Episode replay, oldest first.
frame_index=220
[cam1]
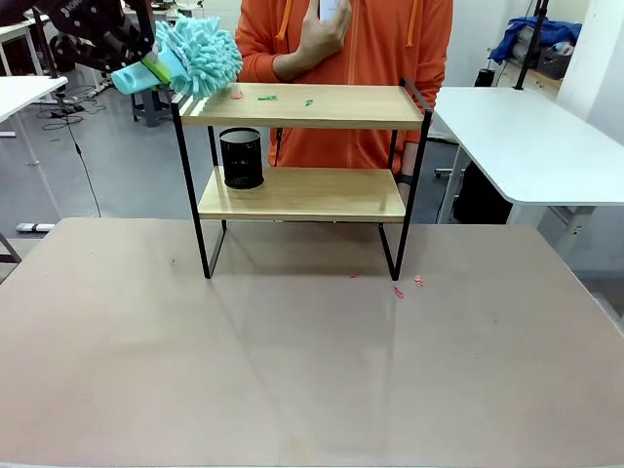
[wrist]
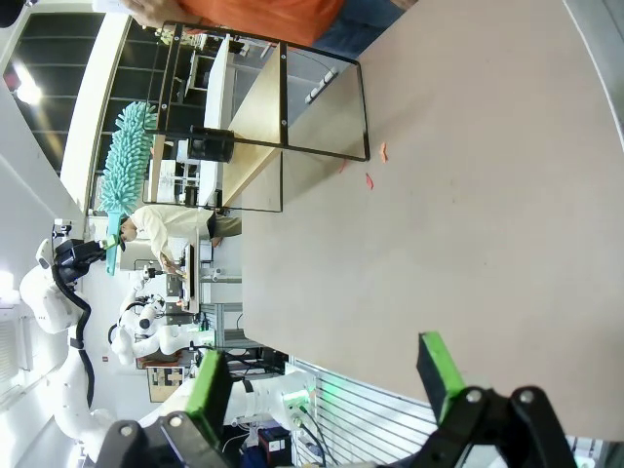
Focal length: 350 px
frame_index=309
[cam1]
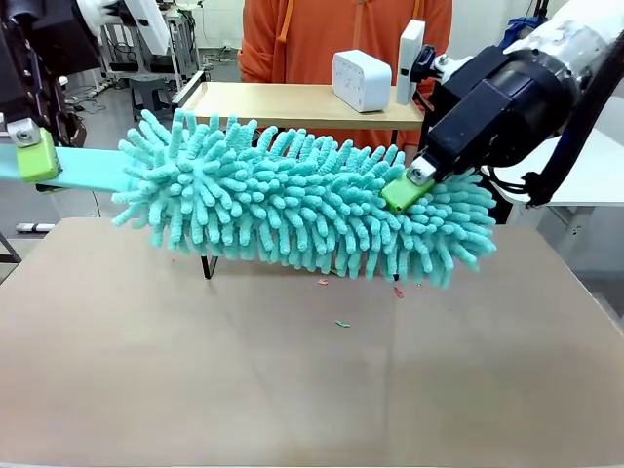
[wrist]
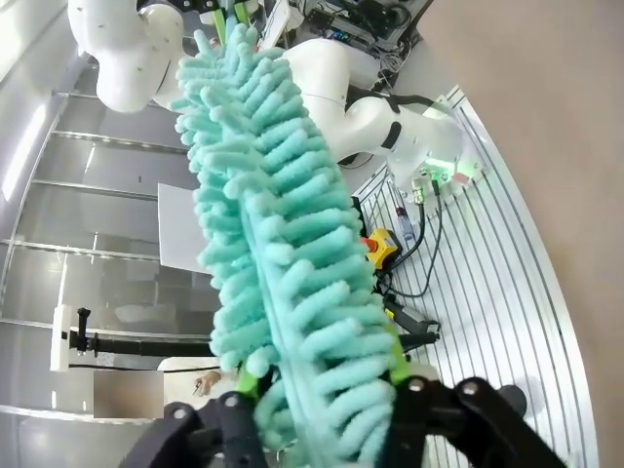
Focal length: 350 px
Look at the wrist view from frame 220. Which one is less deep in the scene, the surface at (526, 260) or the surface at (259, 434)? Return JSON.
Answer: {"value": "surface at (526, 260)"}
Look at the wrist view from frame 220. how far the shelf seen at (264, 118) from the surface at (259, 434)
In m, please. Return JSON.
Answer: {"value_m": 2.177}
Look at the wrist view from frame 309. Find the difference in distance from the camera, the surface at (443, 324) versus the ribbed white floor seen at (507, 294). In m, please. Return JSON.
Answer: {"value_m": 0.133}
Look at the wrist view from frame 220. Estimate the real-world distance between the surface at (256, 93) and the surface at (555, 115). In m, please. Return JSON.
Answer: {"value_m": 0.524}
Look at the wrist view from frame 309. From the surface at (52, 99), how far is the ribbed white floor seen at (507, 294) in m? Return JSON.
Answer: {"value_m": 3.822}
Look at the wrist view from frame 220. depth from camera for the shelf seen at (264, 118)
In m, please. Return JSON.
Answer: {"value_m": 0.583}
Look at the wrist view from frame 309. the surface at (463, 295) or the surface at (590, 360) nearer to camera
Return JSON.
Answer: {"value": "surface at (590, 360)"}
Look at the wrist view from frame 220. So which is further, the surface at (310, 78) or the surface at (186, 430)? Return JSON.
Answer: {"value": "surface at (310, 78)"}
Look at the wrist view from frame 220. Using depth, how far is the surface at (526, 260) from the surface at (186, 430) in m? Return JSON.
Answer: {"value_m": 0.344}
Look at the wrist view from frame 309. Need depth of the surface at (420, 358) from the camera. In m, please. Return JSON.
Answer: {"value_m": 0.769}
